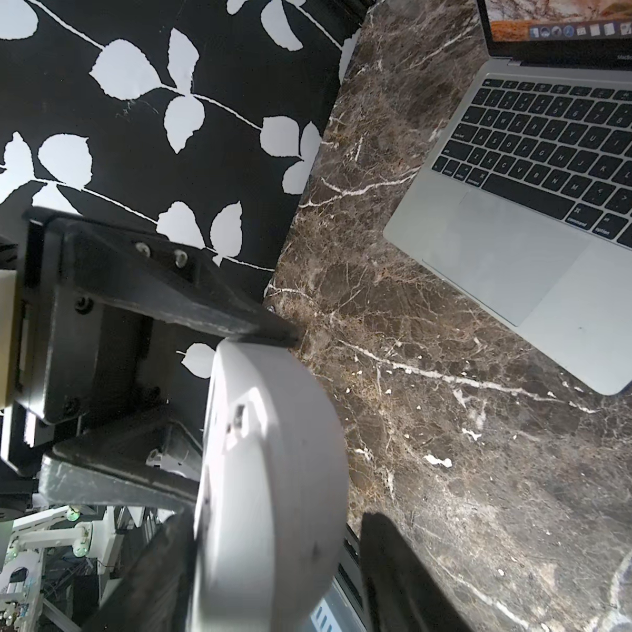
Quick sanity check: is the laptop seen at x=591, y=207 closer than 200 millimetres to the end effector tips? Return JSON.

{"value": false}

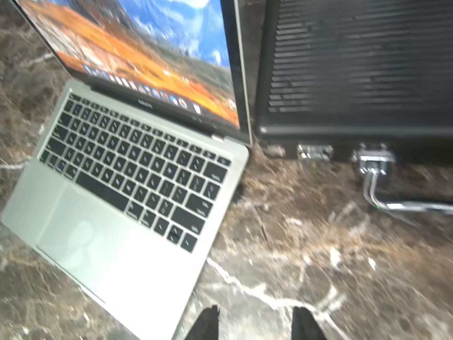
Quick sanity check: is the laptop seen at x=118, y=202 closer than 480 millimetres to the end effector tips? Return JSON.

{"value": true}

